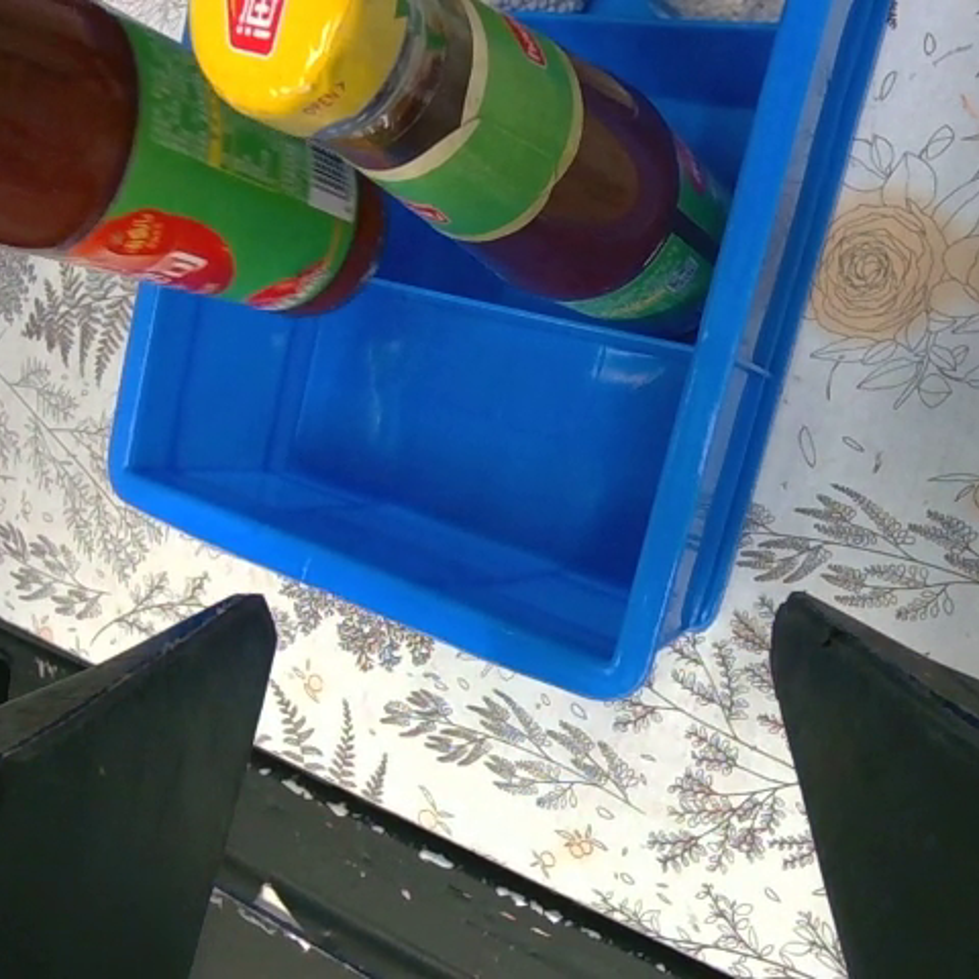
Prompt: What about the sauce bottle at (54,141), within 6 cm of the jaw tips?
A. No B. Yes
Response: A.

